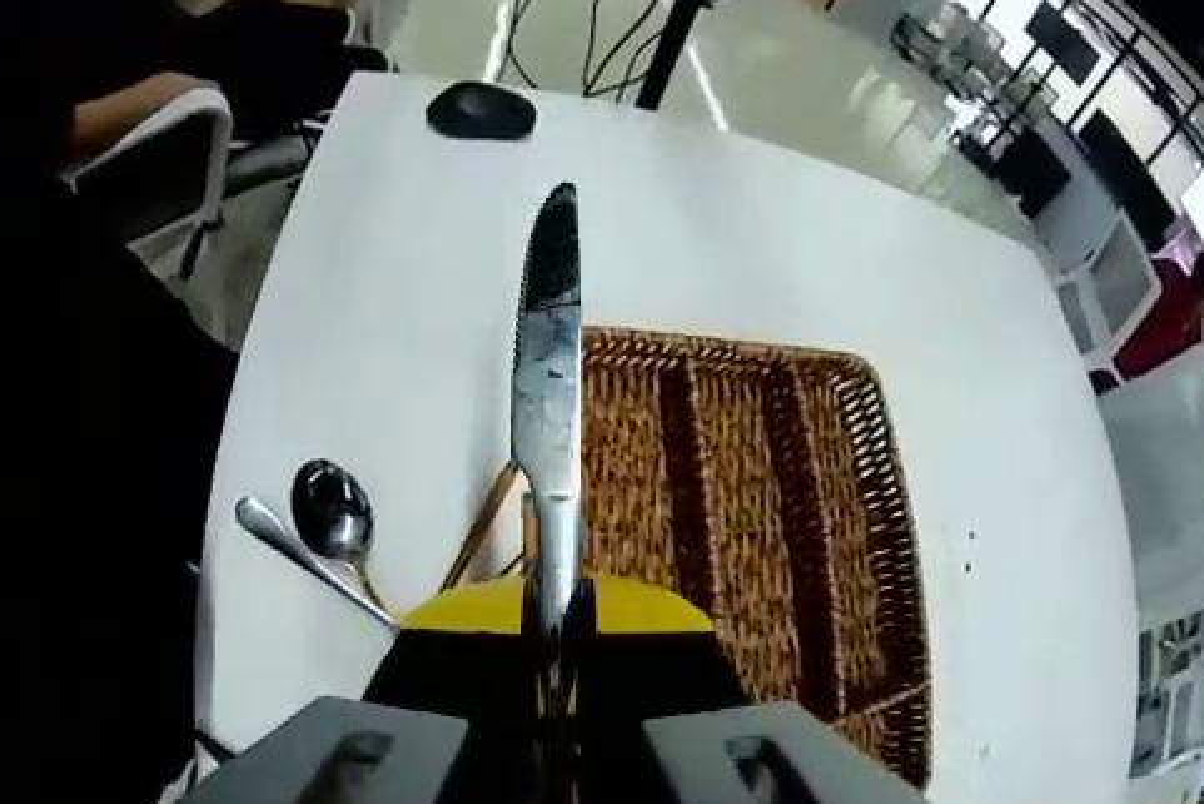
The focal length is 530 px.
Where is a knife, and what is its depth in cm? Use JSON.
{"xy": [546, 402], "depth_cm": 12.0}
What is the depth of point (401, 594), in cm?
26.5
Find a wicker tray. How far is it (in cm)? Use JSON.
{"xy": [739, 464], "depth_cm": 34.6}
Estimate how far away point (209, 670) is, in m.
0.21
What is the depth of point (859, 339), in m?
0.44
